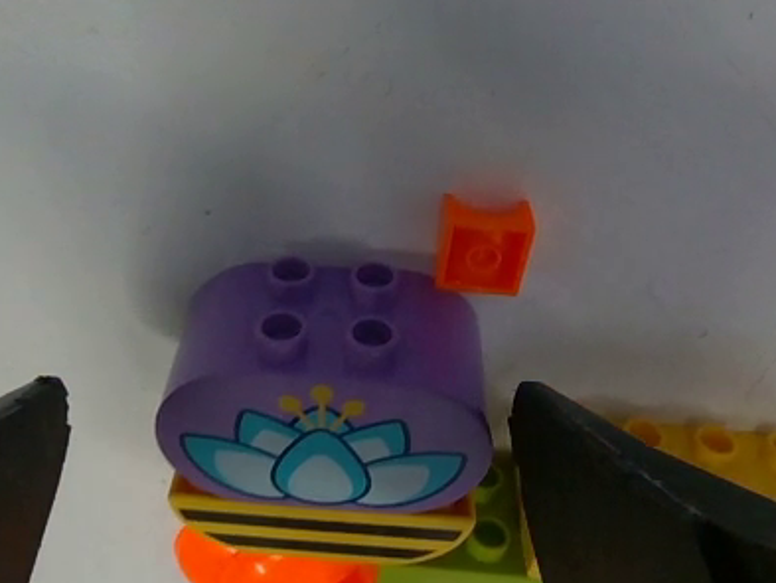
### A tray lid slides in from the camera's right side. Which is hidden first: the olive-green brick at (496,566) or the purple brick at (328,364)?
The olive-green brick

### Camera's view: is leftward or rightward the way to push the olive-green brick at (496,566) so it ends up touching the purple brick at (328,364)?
Leftward

